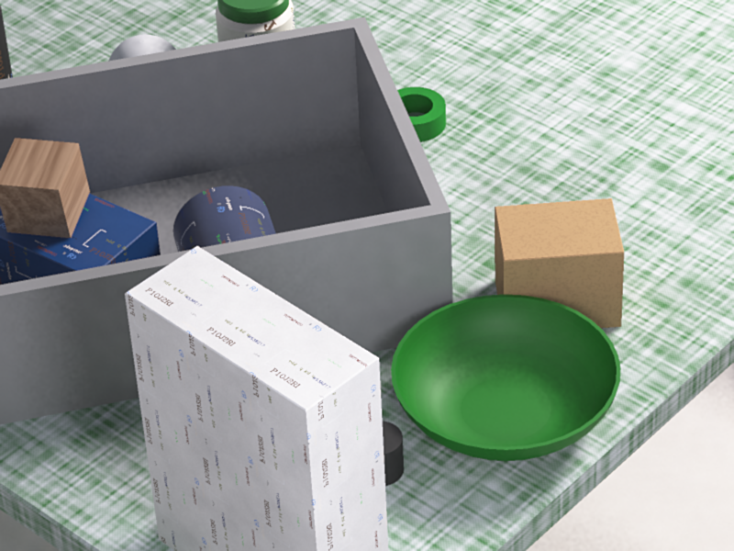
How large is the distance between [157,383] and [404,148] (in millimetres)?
345

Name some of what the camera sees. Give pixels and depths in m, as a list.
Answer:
- bowl [506,376]: 1.748 m
- cube [42,187]: 1.755 m

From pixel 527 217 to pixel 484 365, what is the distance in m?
0.116

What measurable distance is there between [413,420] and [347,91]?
14.53 inches

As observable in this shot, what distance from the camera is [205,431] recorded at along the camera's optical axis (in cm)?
151.3

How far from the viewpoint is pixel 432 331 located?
1.748 meters

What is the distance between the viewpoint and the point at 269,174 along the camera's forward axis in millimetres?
1946

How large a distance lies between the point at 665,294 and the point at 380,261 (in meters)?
0.238

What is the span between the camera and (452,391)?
173.8 cm

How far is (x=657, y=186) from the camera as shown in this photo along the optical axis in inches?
75.55

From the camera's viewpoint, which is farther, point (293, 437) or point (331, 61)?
point (331, 61)

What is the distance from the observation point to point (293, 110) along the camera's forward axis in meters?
1.934

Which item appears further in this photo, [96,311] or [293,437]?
[96,311]

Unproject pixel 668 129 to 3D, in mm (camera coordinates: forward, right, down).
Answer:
(1976, 250, -121)

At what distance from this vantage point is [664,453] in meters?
2.675

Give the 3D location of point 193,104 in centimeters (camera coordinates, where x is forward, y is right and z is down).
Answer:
(190.6, -13.9, -13.7)

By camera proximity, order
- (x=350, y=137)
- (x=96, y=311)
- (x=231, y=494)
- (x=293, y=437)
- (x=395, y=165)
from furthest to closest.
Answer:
(x=350, y=137)
(x=395, y=165)
(x=96, y=311)
(x=231, y=494)
(x=293, y=437)

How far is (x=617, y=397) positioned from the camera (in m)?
1.733
